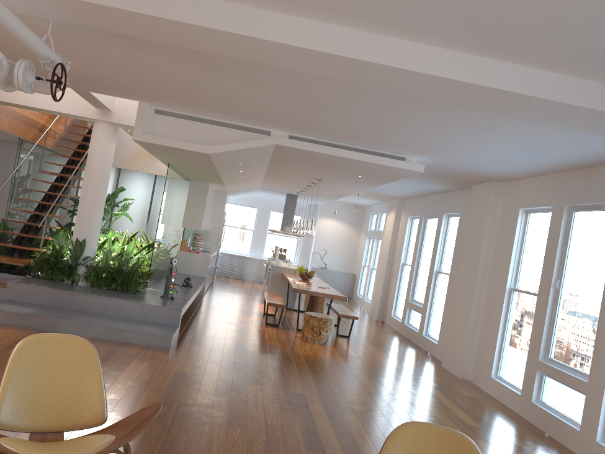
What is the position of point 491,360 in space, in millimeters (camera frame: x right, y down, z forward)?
(2367, 1673, 6879)

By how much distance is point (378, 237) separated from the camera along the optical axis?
13.9 m

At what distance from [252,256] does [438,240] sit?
779 cm

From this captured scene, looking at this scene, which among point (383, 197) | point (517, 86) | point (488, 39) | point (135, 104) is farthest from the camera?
point (383, 197)

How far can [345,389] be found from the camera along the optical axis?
5807 millimetres

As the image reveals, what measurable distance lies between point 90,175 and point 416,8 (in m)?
5.59

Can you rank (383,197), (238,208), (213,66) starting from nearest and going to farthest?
(213,66), (383,197), (238,208)

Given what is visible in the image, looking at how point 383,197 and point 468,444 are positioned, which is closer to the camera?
point 468,444

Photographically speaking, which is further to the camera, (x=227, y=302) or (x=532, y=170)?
(x=227, y=302)

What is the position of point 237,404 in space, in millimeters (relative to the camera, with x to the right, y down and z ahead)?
(-557, 1521, 4702)

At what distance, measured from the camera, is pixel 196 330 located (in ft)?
24.7

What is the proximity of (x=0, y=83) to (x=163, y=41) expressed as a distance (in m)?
1.14

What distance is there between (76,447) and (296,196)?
11.3 metres

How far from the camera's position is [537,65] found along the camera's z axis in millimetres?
3382

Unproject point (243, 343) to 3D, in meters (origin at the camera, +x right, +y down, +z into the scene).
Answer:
(-0.78, 1.53, 7.23)

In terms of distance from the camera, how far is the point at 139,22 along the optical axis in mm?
3352

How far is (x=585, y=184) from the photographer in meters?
5.59

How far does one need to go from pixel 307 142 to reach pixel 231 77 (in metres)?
2.03

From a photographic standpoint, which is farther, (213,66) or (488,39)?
(213,66)

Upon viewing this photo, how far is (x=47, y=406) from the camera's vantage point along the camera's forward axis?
288cm

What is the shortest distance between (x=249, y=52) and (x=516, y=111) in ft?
6.16

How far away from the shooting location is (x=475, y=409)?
5.93 m

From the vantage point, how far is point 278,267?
37.7 ft
